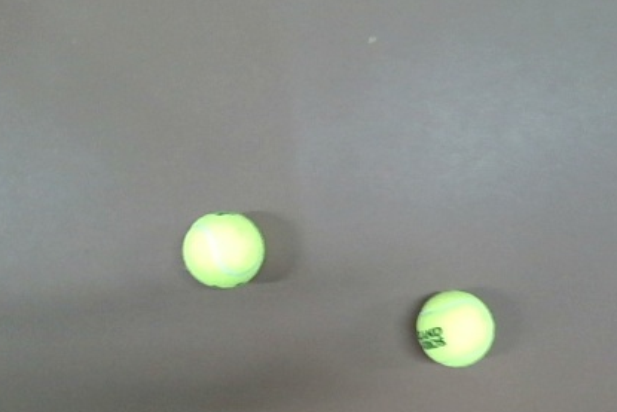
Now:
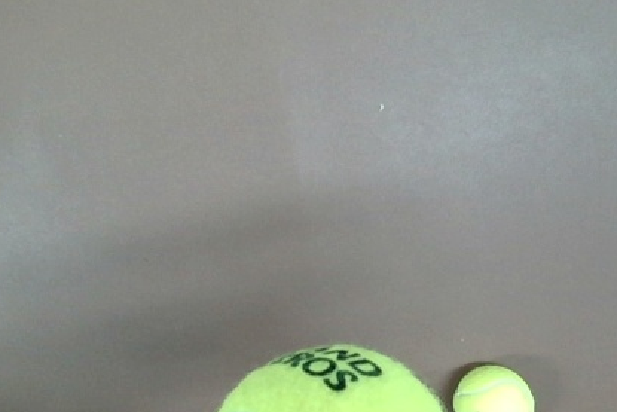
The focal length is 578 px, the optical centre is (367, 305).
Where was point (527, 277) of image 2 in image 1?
[497, 213]
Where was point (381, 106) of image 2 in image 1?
[374, 38]
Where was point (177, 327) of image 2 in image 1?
[165, 231]
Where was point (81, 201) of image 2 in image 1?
[89, 102]
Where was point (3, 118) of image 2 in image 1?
[27, 17]
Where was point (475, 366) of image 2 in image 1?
[442, 292]
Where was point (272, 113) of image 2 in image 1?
[274, 36]
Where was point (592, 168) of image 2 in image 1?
[564, 114]
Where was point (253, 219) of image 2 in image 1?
[246, 133]
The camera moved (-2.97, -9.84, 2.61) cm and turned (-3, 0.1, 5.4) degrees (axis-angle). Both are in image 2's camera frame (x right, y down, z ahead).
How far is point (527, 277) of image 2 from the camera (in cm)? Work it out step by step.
Same point in image 1: (497, 213)
Lens distortion: small
With the camera's turn undone = (497, 213) rotated by (3, -0.1, -5.4) degrees = (487, 170)
Parallax in y = 170 - 277 = -107 px
Pixels from centre = 170 - 305 = -135 px
Depth = (focal length * move down - pixels from centre * move ahead) / parallax = (578 * (-9.84) - (-135) * 2.61) / (-107) = (-5687.52 - (-352.35)) / (-107) = -5335.17 / (-107) = 49.9 cm
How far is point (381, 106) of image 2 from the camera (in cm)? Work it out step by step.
Same point in image 1: (374, 38)
Lens distortion: small
With the camera's turn undone = (374, 38) rotated by (3, -0.1, -5.4) degrees = (346, 1)
Parallax in y = 1 - 106 = -105 px
Pixels from centre = 1 - 305 = -304 px
Depth = (focal length * move down - pixels from centre * move ahead) / parallax = (578 * (-9.84) - (-304) * 2.61) / (-105) = (-5687.52 - (-793.44)) / (-105) = -4894.08 / (-105) = 46.6 cm
